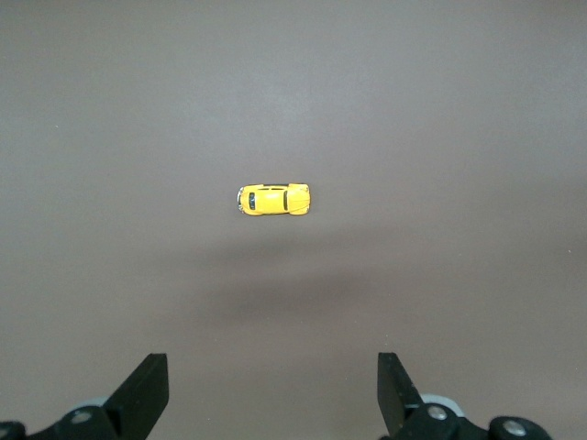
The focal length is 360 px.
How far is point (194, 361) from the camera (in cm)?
60.0
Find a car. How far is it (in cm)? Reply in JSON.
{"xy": [274, 200], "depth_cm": 52.5}
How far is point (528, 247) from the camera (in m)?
0.590
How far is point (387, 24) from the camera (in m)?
0.523
